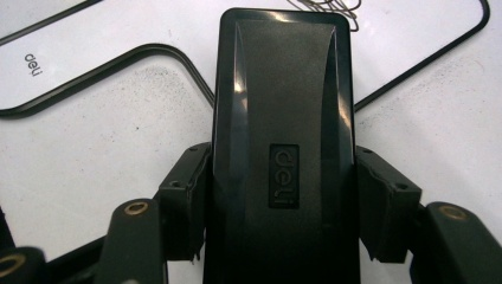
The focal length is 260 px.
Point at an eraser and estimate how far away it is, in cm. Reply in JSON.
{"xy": [282, 147], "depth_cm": 7.4}
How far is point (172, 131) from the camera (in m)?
0.12
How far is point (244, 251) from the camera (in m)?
0.07
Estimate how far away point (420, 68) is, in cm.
13.1
